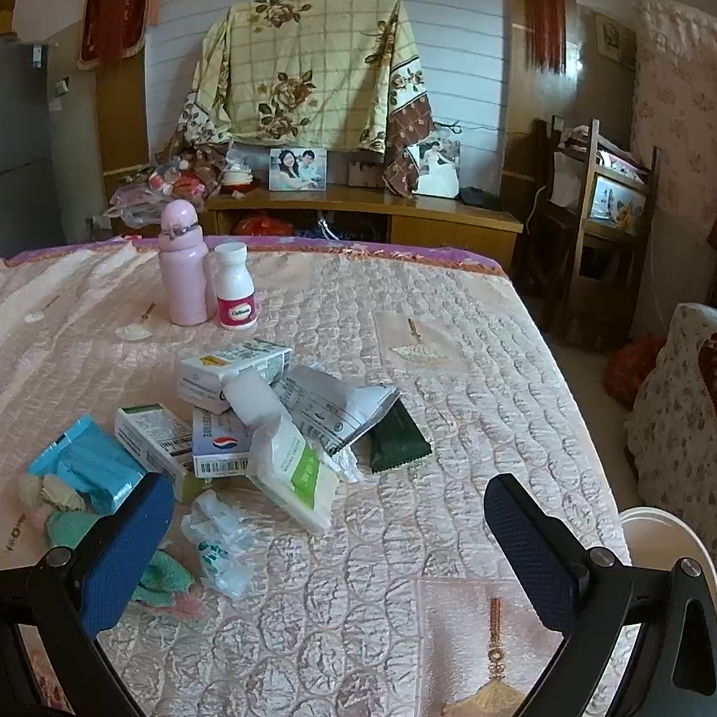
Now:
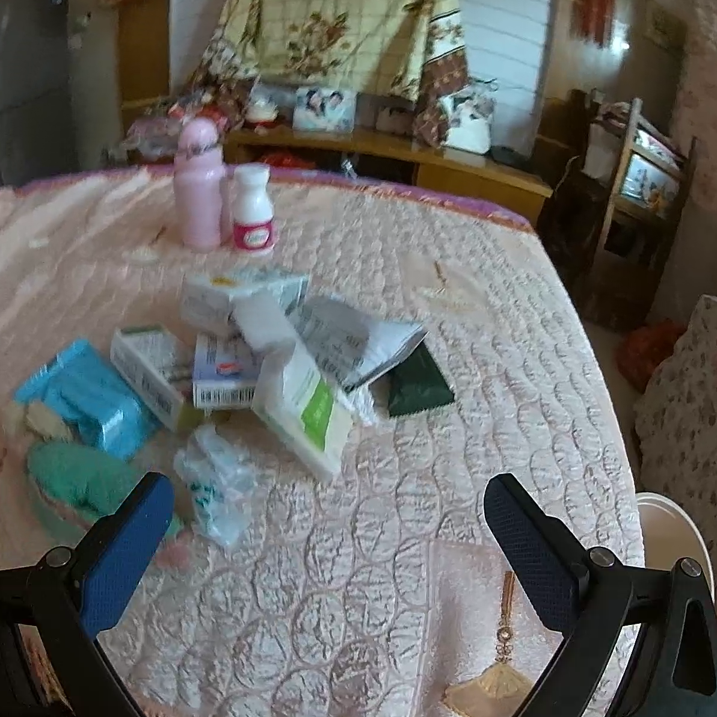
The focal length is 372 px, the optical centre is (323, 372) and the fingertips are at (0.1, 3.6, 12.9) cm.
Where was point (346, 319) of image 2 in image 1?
[326, 388]
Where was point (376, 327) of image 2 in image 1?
[352, 393]
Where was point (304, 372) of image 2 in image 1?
[290, 441]
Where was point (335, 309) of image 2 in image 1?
[316, 378]
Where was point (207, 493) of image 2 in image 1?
[213, 551]
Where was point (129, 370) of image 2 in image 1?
[133, 445]
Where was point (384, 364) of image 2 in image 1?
[362, 426]
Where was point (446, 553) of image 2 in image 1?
[433, 589]
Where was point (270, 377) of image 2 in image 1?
[261, 448]
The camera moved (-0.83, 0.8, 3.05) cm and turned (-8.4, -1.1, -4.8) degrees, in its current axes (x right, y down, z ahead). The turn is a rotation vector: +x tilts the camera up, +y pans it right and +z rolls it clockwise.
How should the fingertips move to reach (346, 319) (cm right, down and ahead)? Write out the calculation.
Match in image 1: (326, 388)
Lens distortion: small
Without the rotation = (326, 388) rotated by (8.4, 1.1, 4.8) degrees = (334, 334)
Disparity in y = 334 - 319 = 15 px
Pixels from centre = 334 - 372 = -38 px
Depth = (focal length · move down - pixels from centre · move ahead) / disparity = (372 · 0.8 - (-38) · 3.05) / 15 = (297.6 - (-115.9)) / 15 = 413.5 / 15 = 27.6 cm
Right of the camera = (x - centre x) · depth / focal length = (346 - 323) · 27.6 / 372 = 1.7 cm
Down from the camera = (y - centre y) · depth / focal length = (319 - 372) · 27.6 / 372 = -3.9 cm
Offset = (right, down, depth) - fingertips = (1.7, -3.9, 27.6) - (0.1, 3.6, 12.9) = (1.6, -7.5, 14.7) cm
Between the fingers? no
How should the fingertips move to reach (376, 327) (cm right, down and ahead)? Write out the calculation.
Match in image 1: (352, 393)
Lens distortion: small
Without the rotation = (352, 393) rotated by (8.4, 1.1, 4.8) degrees = (360, 341)
Disparity in x = 360 - 376 = -16 px
Pixels from centre = 360 - 323 = 37 px
Depth = (focal length · move right - pixels from centre · move ahead) / disparity = (372 · (-0.83) - 37 · 3.05) / (-16) = (-308.76 - 112.85) / (-16) = -421.61 / (-16) = 26.4 cm
Right of the camera = (x - centre x) · depth / focal length = (376 - 323) · 26.4 / 372 = 3.8 cm
Down from the camera = (y - centre y) · depth / focal length = (327 - 372) · 26.4 / 372 = -3.2 cm
Offset = (right, down, depth) - fingertips = (3.8, -3.2, 26.4) - (0.1, 3.6, 12.9) = (3.7, -6.8, 13.5) cm
Between the fingers? no
